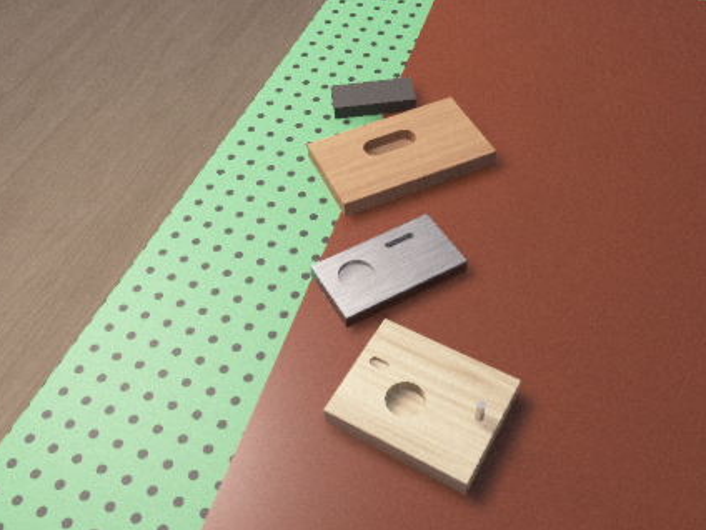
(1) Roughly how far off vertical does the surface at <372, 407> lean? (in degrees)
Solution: 90
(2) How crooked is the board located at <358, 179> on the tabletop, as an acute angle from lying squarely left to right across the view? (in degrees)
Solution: 24
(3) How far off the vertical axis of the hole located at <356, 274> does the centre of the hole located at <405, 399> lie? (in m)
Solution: 0.098
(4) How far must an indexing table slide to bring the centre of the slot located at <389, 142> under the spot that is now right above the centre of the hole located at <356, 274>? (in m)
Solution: 0.124
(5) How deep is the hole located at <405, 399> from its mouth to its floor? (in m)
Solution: 0.009
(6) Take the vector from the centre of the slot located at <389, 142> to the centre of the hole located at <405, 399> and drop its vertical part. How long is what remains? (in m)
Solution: 0.216
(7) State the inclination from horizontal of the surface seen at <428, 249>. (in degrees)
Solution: 0
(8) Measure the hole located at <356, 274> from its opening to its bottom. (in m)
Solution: 0.004
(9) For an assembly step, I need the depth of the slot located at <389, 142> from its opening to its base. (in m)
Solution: 0.010
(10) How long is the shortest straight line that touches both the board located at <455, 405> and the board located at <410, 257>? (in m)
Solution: 0.014
